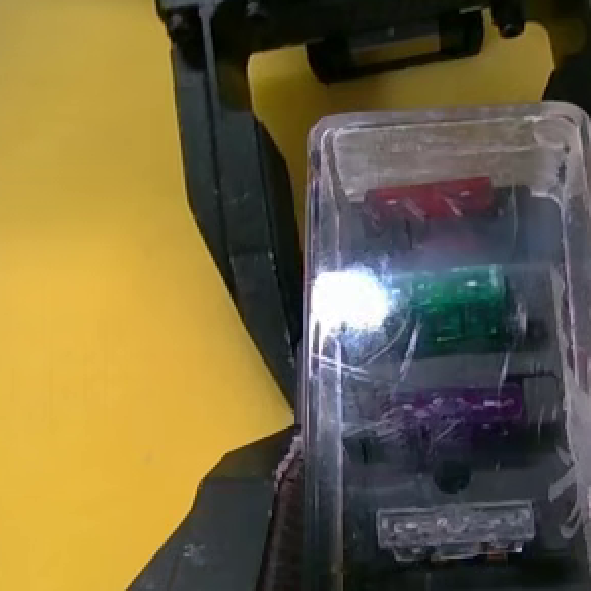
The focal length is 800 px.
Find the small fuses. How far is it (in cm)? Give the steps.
Position in the image: (460, 535)
Opposite edges: (376, 538), (532, 526)
Size in pixels = √((532 − 376)² + (538 − 526)²) = 156 px
Physical size ≈ 1.7 cm
Distance = focal length × physical size ÷ size in pixels = 800 × 1.7 ÷ 156 = 8.7 cm
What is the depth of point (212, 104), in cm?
12.8
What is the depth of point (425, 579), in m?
0.084
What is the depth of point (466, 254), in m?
0.101
